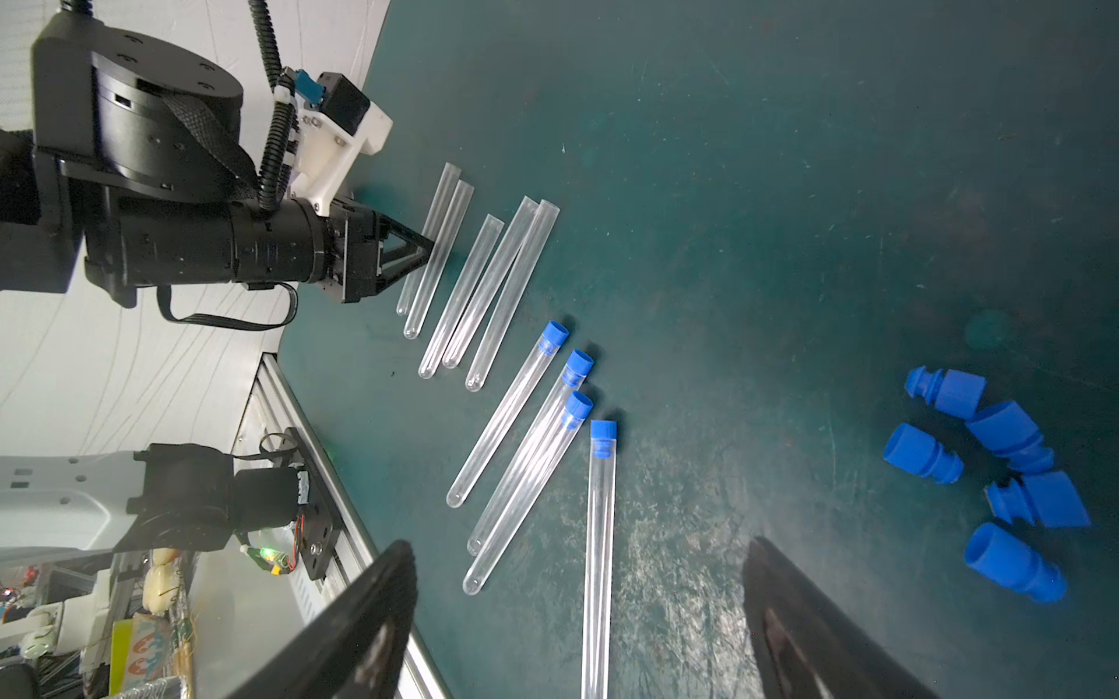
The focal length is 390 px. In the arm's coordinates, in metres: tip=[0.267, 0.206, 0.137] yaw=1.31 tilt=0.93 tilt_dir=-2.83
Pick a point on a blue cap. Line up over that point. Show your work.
Blue cap: pixel (555, 335)
Where the gripper would land: (725, 514)
Gap right in the image ≈ -0.100 m
Gap up in the image ≈ 0.100 m
Image right, in the arm's axes = (cos(yaw), sin(yaw)) = (cos(1.31), sin(1.31)) = (0.258, 0.966)
Image up, in the arm's axes = (-sin(yaw), cos(yaw)) = (-0.966, 0.258)
Move = gap right × image right + gap up × image up = -0.100 × (0.258, 0.966) + 0.100 × (-0.966, 0.258) = (-0.122, -0.071) m
Goal = tip + move = (0.267, 0.206) + (-0.122, -0.071) = (0.145, 0.135) m
Distance to move = √((-0.122)² + (-0.071)²) = 0.141 m
Lined up before the move (within 0.02 m)? 0.141 ≥ 0.02, so no
